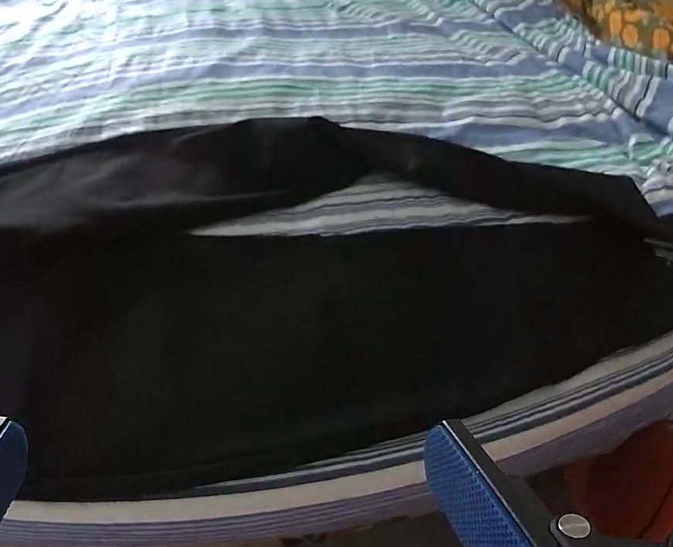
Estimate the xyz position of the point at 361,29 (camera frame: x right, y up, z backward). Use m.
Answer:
(0.068, 0.458, -0.828)

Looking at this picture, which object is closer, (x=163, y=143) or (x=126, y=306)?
(x=126, y=306)

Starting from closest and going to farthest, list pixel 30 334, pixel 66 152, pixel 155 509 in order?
pixel 155 509
pixel 30 334
pixel 66 152

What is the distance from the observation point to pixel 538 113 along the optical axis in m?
0.64

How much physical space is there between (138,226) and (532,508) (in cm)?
36.3

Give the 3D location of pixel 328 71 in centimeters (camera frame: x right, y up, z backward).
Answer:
(-0.1, 29.5, -66.4)

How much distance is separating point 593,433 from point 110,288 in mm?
392

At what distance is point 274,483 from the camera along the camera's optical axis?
0.849ft

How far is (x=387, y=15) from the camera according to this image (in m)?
0.90

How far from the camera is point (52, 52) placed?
0.70 m

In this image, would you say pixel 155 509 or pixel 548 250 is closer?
pixel 155 509

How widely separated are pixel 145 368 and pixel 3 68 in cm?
72.7

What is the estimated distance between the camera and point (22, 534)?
8.40 inches

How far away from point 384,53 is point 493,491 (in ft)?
2.53

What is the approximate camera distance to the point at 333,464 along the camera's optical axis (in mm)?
273

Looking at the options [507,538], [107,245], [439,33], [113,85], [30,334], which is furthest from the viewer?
[439,33]

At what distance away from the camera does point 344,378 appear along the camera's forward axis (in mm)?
309

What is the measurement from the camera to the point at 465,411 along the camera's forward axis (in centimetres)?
30.1

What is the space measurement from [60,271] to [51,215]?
0.06 metres

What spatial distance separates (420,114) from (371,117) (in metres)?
0.07

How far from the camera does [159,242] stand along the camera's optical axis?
0.37 metres

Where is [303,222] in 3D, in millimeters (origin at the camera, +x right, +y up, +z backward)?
(-28, 44, -414)

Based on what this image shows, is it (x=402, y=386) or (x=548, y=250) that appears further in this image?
(x=548, y=250)
